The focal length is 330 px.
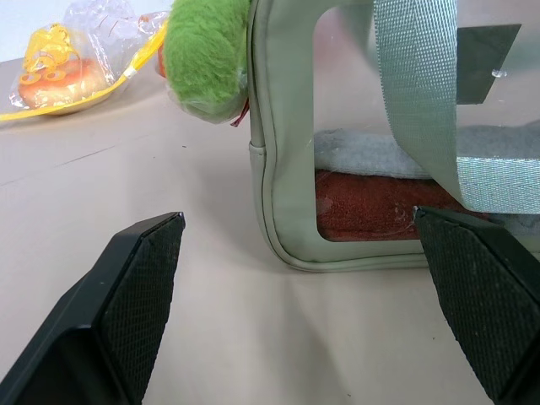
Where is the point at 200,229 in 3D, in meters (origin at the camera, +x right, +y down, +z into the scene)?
(-0.043, 0.016, 0.204)

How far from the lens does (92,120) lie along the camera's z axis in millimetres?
333

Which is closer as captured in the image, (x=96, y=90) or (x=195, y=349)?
(x=195, y=349)

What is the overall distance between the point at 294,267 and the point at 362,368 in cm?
5.8

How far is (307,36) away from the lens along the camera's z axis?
0.117 metres

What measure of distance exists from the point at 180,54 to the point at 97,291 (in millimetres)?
77

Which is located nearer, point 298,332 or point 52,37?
point 298,332

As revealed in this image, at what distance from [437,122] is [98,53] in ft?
1.139

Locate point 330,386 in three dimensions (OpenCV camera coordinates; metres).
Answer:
(0.024, 0.076, 0.135)

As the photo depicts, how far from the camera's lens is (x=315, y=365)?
0.466 feet

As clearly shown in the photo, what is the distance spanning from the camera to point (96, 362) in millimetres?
58

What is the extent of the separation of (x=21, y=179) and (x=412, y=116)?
0.947ft

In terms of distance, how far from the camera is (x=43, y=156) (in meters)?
0.285

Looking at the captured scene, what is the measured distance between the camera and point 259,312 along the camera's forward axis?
0.535ft

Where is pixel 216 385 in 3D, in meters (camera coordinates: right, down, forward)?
(-0.023, 0.077, 0.138)

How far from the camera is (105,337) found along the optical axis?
57 mm

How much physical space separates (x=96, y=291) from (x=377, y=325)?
0.130 m

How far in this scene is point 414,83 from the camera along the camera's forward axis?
101 mm

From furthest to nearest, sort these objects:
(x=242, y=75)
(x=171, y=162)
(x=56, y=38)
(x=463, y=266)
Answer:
(x=56, y=38) > (x=171, y=162) > (x=242, y=75) > (x=463, y=266)

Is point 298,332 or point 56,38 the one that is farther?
point 56,38

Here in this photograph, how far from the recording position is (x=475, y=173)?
12.5 cm

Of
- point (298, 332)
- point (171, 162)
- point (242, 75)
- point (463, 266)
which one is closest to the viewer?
point (463, 266)
